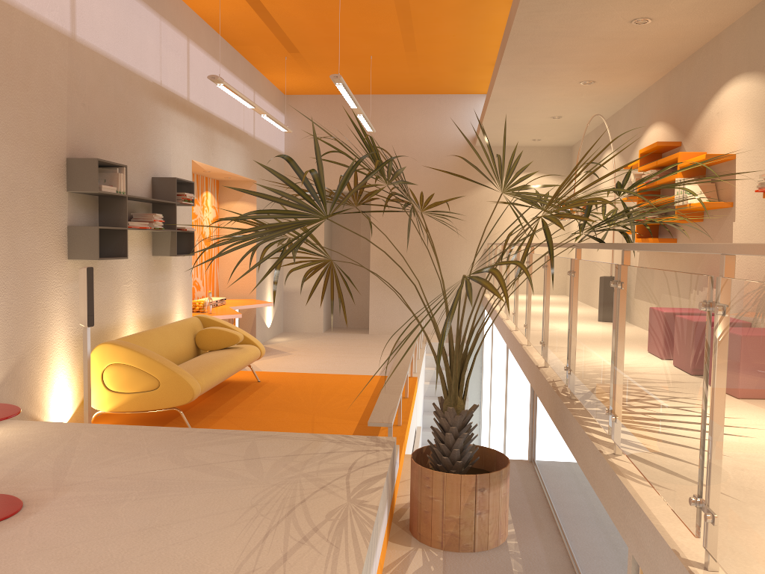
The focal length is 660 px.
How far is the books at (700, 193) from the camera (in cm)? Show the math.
Opposite edges: (687, 196), (717, 193)
Physical span ~ 23.4 cm
Span in the image = sqrt((717 - 687)**2 + (196 - 193)**2) = 30 px
Distance from the camera = focal length * physical span / span in the image = 660 * 23.4 / 30 = 514.8 cm
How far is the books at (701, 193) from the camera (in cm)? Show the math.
Opposite edges: (688, 196), (717, 194)
Physical span ~ 23.1 cm
Span in the image = sqrt((717 - 688)**2 + (196 - 194)**2) = 29 px
Distance from the camera = focal length * physical span / span in the image = 660 * 23.1 / 29 = 525.7 cm
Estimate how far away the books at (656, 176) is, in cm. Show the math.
Opposite edges: (643, 177), (669, 176)
Physical span ~ 24.5 cm
Span in the image = sqrt((669 - 643)**2 + (177 - 176)**2) = 26 px
Distance from the camera = focal length * physical span / span in the image = 660 * 24.5 / 26 = 621.9 cm
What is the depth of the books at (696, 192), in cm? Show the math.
Opposite edges: (684, 186), (711, 185)
Physical span ~ 21.7 cm
Span in the image = sqrt((711 - 684)**2 + (186 - 185)**2) = 27 px
Distance from the camera = focal length * physical span / span in the image = 660 * 21.7 / 27 = 530.4 cm
